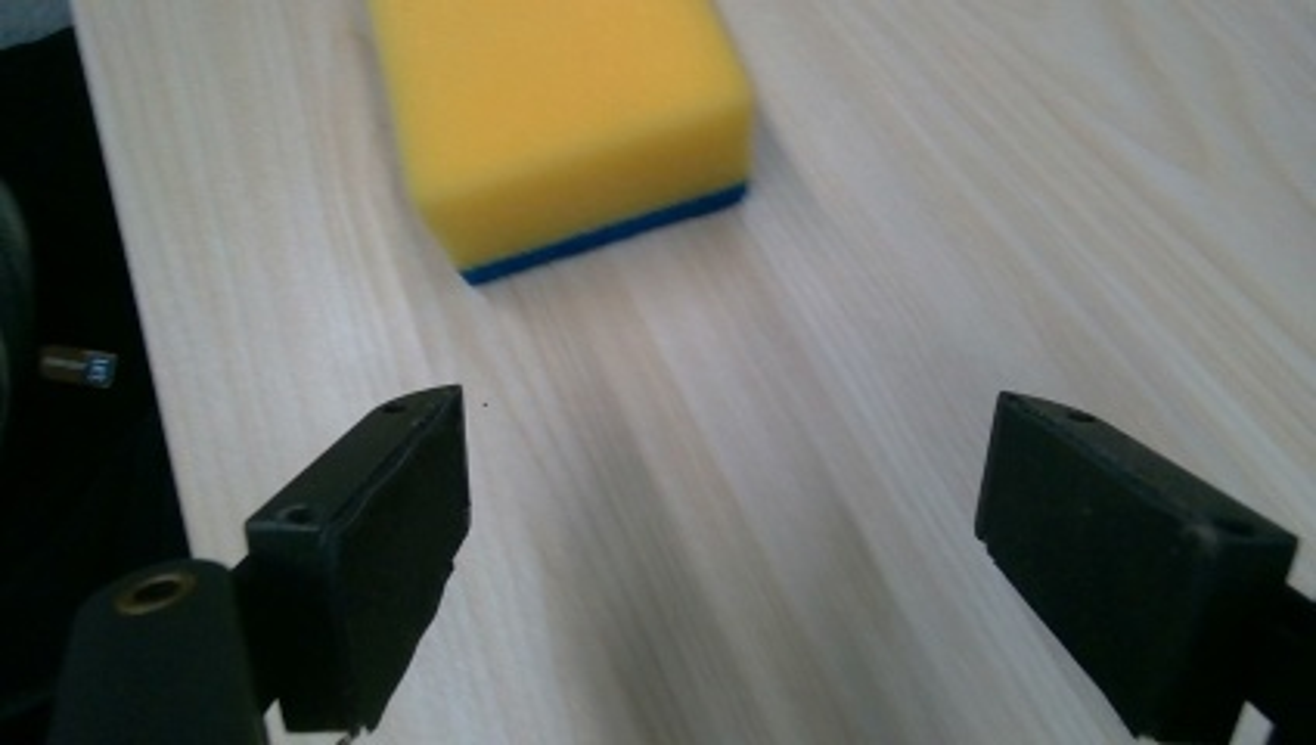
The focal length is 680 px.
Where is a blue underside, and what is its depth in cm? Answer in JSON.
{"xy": [578, 243], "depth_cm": 15.5}
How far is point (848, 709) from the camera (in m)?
0.126
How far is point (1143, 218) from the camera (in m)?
0.151
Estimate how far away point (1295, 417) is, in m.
0.135
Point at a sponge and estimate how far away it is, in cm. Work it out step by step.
Pixel: (572, 100)
Edges: (401, 146), (745, 76)
Apparent size = √((745 - 401)² + (146 - 76)²) = 351 px
True size ≈ 6.9 cm
Distance from the camera = focal length × true size / apparent size = 680 × 6.9 / 351 = 13.4 cm
